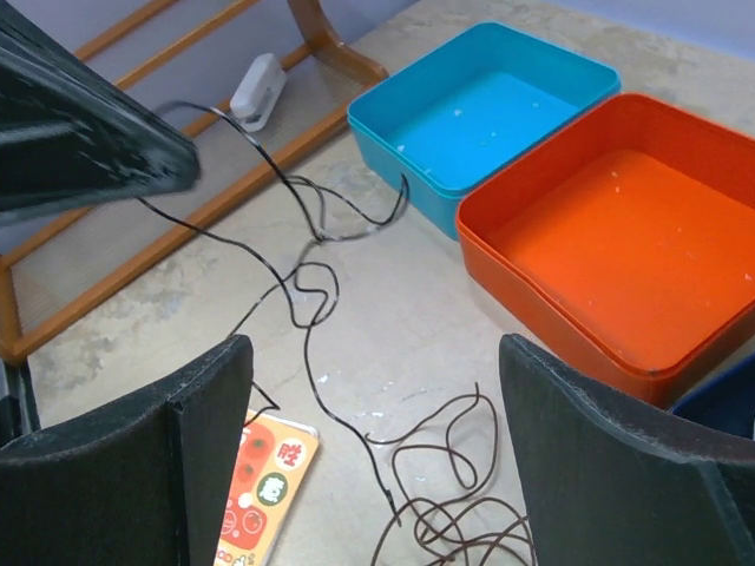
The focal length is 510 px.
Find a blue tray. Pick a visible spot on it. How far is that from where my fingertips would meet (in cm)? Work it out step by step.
Where the fingertips would meet: at (374, 343), depth: about 15.0 cm
Blue tray: at (445, 123), depth: about 52.7 cm
Ahead = object depth - fingertip depth = 52.7 - 15.0 = 37.7 cm
Right of the fingertips: about 6.9 cm
Down from the fingertips: about -18.8 cm
Straight-line distance = sqrt(ahead^2 + right^2 + down^2) = sqrt(37.7^2 + 6.9^2 + (-18.8)^2) = 42.7 cm
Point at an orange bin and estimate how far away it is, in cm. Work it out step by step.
Pixel: (652, 232)
Edges: (575, 123), (752, 334)
Size in pixels = sqrt((752 - 575)^2 + (334 - 123)^2) = 275 px
Physical size: about 19.7 cm
Distance = focal length * physical size / size in pixels = 510 * 19.7 / 275 = 36.5 cm
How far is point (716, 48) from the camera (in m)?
0.481
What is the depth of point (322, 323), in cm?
42.4
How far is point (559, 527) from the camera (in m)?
0.100
